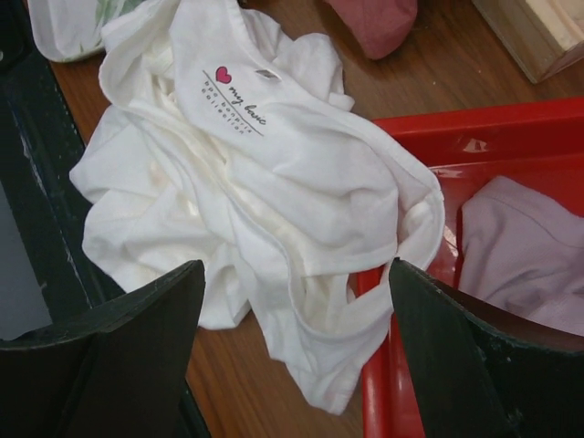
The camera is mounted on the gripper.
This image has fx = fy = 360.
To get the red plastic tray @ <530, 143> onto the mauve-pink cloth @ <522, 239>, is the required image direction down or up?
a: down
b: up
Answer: a
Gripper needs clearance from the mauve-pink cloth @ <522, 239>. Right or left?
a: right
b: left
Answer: b
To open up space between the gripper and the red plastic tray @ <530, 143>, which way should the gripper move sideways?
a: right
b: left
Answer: b
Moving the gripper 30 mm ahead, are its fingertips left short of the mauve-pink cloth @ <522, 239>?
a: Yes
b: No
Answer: a
